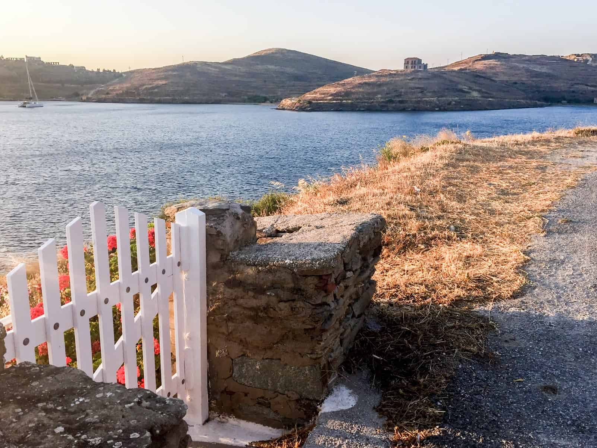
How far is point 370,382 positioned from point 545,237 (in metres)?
4.16

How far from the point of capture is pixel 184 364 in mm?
3429

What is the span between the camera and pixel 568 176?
10899mm

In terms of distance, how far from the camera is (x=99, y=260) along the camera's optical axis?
95.3 inches

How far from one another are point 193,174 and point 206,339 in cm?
1775

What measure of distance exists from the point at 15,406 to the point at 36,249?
10216mm

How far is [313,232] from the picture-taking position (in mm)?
3885

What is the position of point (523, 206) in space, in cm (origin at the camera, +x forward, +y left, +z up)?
(815, -365, 28)

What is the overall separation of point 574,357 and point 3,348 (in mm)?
3670

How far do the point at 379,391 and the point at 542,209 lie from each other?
567 centimetres

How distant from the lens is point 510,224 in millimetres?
7147

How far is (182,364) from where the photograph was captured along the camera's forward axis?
11.2 feet

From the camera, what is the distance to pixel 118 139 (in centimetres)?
3495

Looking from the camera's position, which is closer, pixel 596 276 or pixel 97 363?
pixel 97 363

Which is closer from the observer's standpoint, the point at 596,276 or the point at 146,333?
the point at 146,333

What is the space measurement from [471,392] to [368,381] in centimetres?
69

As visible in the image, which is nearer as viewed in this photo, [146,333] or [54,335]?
[54,335]

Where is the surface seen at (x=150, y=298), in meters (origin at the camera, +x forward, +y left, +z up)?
(2.86, 0.83, -0.42)

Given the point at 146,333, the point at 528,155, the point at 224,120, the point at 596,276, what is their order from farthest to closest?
the point at 224,120, the point at 528,155, the point at 596,276, the point at 146,333

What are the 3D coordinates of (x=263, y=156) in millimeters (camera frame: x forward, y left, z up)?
(26556, 1834, 3513)

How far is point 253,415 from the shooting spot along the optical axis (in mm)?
3582

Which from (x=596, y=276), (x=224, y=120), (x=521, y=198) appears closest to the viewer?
(x=596, y=276)

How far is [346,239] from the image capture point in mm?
3543
